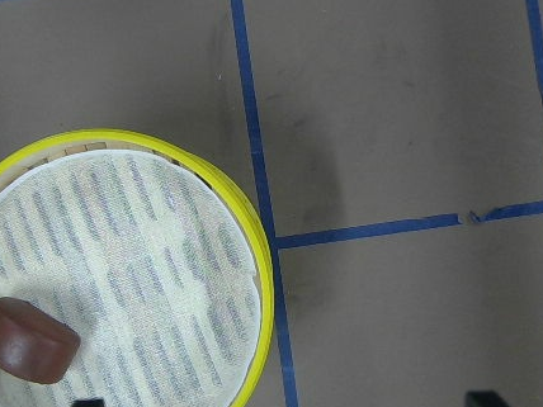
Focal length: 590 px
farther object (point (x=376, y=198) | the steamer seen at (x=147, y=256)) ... point (x=376, y=198)
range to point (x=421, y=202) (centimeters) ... 48.5
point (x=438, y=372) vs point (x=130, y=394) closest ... point (x=130, y=394)
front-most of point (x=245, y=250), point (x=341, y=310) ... point (x=245, y=250)
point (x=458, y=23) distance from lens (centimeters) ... 48.1
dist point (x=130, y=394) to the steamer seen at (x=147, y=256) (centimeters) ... 9.6
